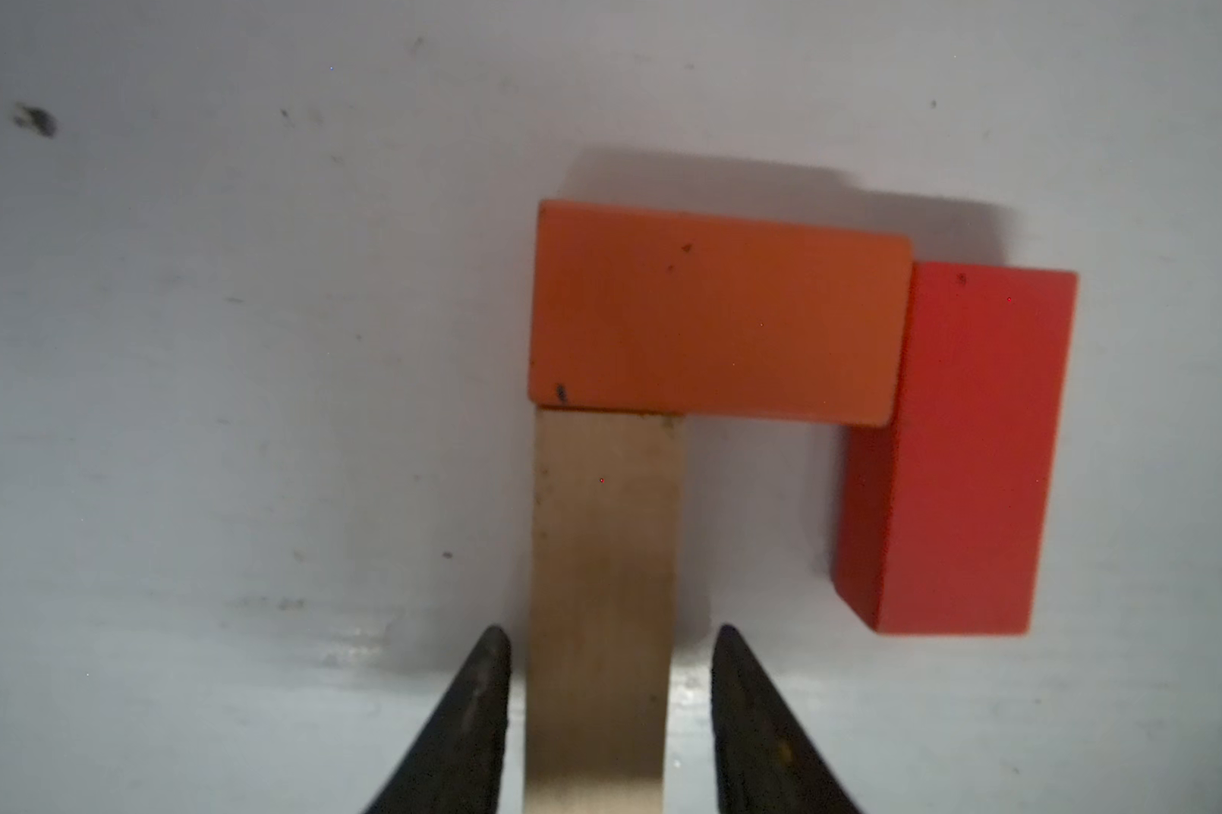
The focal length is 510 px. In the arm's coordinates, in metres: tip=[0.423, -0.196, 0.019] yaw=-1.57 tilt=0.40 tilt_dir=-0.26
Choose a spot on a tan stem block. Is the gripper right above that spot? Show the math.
Tan stem block: pixel (604, 586)
Spot straight below the gripper: (607, 650)
Error right in the image ≈ -0.002 m
Error up in the image ≈ 0.017 m
Image right, in the arm's axes = (cos(yaw), sin(yaw)) = (cos(-1.57), sin(-1.57)) = (0.001, -1.000)
Image up, in the arm's axes = (-sin(yaw), cos(yaw)) = (1.000, 0.001)
Move = error right × image right + error up × image up = -0.002 × (0.001, -1.000) + 0.017 × (1.000, 0.001) = (0.017, 0.002) m
New position = tip + move = (0.423, -0.196) + (0.017, 0.002) = (0.440, -0.194) m
Distance to move = √(0.017² + 0.002²) = 0.017 m
Lined up (within 0.02 m)? 0.017 < 0.02, so yes
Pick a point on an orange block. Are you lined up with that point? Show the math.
Orange block: pixel (717, 314)
Spot straight below the gripper: (607, 650)
Error right in the image ≈ 0.016 m
Error up in the image ≈ 0.058 m
Image right, in the arm's axes = (cos(yaw), sin(yaw)) = (cos(-1.57), sin(-1.57)) = (0.001, -1.000)
Image up, in the arm's axes = (-sin(yaw), cos(yaw)) = (1.000, 0.001)
Move = error right × image right + error up × image up = 0.016 × (0.001, -1.000) + 0.058 × (1.000, 0.001) = (0.058, -0.016) m
New position = tip + move = (0.423, -0.196) + (0.058, -0.016) = (0.481, -0.212) m
Distance to move = √(0.058² + (-0.016)²) = 0.060 m
Lined up (within 0.02 m)? 0.060 ≥ 0.02, so no
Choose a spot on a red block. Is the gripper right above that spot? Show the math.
Red block: pixel (954, 451)
Spot straight below the gripper: (607, 650)
Error right in the image ≈ 0.056 m
Error up in the image ≈ 0.037 m
Image right, in the arm's axes = (cos(yaw), sin(yaw)) = (cos(-1.57), sin(-1.57)) = (0.001, -1.000)
Image up, in the arm's axes = (-sin(yaw), cos(yaw)) = (1.000, 0.001)
Move = error right × image right + error up × image up = 0.056 × (0.001, -1.000) + 0.037 × (1.000, 0.001) = (0.037, -0.056) m
New position = tip + move = (0.423, -0.196) + (0.037, -0.056) = (0.460, -0.252) m
Distance to move = √(0.037² + (-0.056)²) = 0.067 m
Lined up (within 0.02 m)? 0.067 ≥ 0.02, so no
